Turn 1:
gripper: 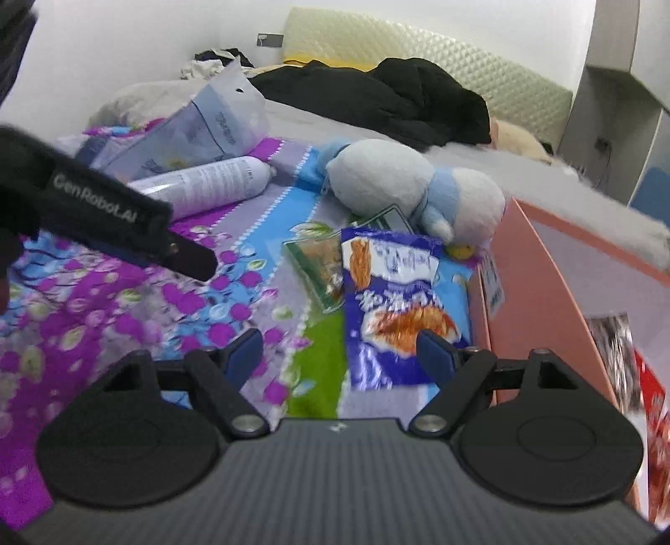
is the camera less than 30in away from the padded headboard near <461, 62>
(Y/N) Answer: N
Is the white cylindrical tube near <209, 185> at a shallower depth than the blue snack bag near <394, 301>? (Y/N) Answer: N
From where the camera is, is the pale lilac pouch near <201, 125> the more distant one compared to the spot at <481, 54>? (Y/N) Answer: N
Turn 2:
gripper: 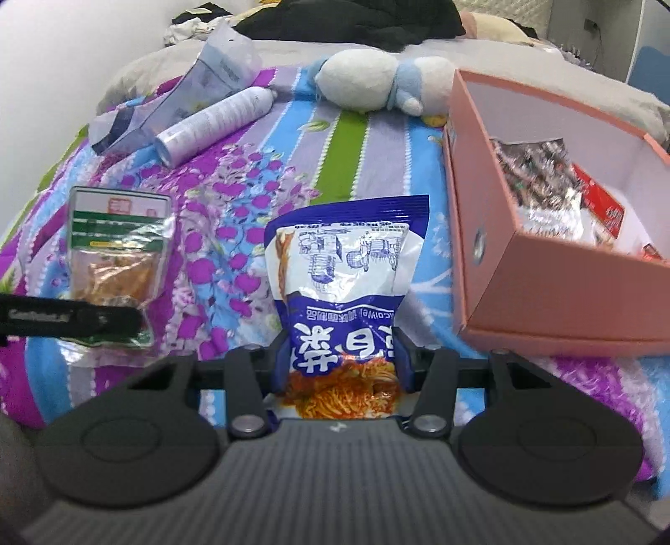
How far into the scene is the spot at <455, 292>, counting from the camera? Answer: about 9.3in
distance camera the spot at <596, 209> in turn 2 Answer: about 9.0in
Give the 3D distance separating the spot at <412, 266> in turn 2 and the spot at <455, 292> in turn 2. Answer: about 3.9in
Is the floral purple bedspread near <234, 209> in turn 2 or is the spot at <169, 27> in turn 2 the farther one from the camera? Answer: the spot at <169, 27> in turn 2
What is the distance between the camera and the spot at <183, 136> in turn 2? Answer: about 15.0in
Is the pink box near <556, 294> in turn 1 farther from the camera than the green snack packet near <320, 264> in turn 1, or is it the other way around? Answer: the green snack packet
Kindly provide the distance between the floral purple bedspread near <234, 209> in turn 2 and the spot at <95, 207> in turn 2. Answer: about 6.2in
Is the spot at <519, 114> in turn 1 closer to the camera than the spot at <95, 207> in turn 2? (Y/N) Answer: N
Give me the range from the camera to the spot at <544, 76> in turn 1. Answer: about 54.7in
